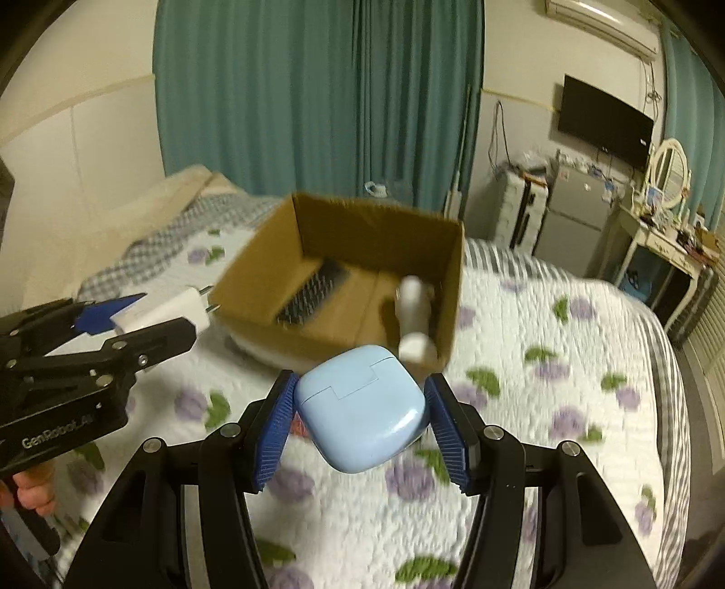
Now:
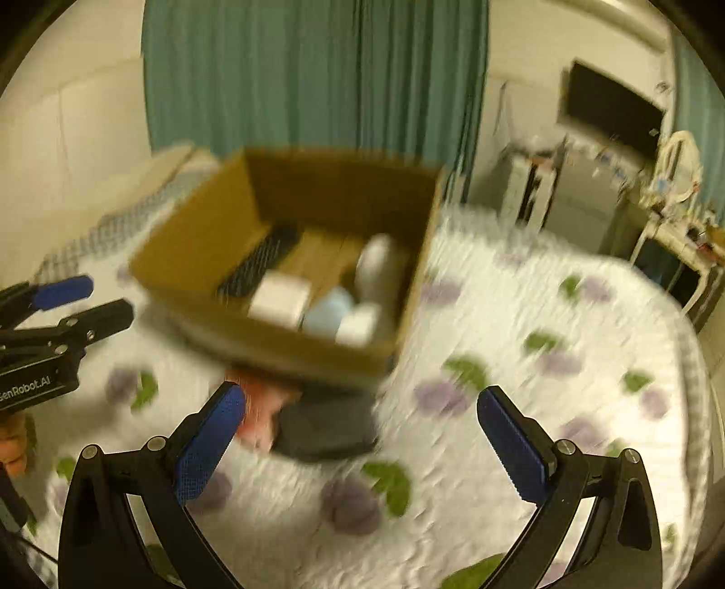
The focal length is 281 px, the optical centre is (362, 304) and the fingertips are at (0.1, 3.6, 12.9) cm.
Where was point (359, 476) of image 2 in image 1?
[412, 458]
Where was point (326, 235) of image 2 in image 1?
[362, 271]
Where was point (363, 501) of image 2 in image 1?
[419, 476]
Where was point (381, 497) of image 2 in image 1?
[432, 471]
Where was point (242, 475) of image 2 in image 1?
[320, 470]
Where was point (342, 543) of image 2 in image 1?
[409, 507]
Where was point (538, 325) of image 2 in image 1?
[536, 340]
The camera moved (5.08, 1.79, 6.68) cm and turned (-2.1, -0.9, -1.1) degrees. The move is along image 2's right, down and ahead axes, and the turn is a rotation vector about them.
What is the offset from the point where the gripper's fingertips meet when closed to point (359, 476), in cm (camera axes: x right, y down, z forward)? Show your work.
Same point in image 1: (412, 458)
Lens distortion: too large to triangulate
Depth: about 16.8 cm
Right of the camera: about -0.2 cm
Down from the camera: about 11.9 cm
Offset = (right, down, depth) - fingertips = (-0.2, 11.9, 16.8) - (0.1, 3.6, 12.9) = (-0.3, 8.3, 3.9) cm
Between the fingers? no
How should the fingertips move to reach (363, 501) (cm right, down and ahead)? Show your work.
Same point in image 1: (419, 476)
Lens distortion: too large to triangulate
Depth: about 15.1 cm
Right of the camera: about 0.1 cm
Down from the camera: about 13.0 cm
Offset = (right, down, depth) - fingertips = (0.1, 13.0, 15.1) - (0.1, 3.6, 12.9) = (0.0, 9.4, 2.2) cm
Between the fingers? no
